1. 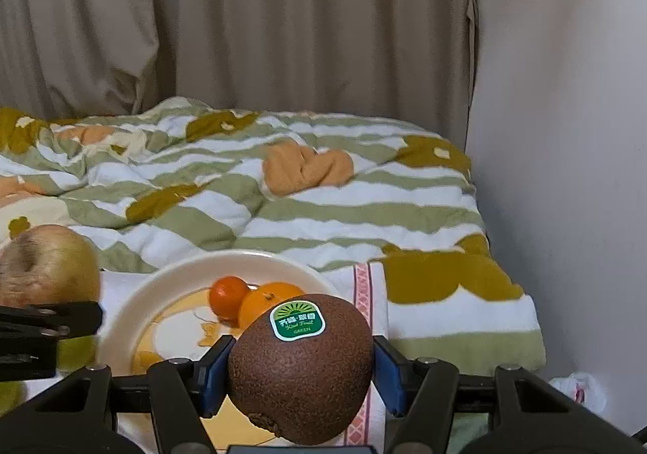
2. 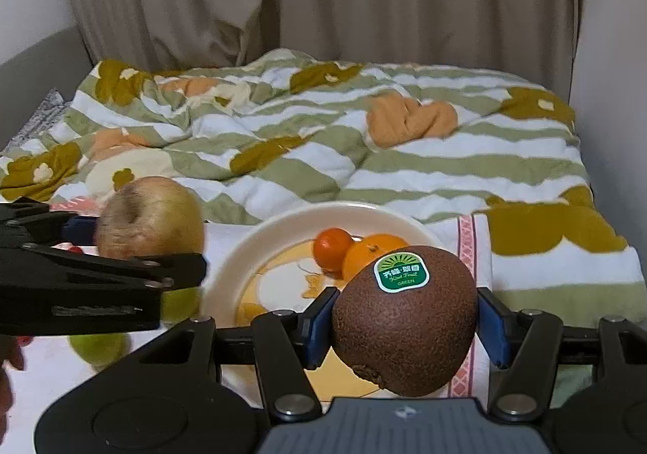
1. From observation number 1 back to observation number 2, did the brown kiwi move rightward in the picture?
yes
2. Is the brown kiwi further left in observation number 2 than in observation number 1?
no
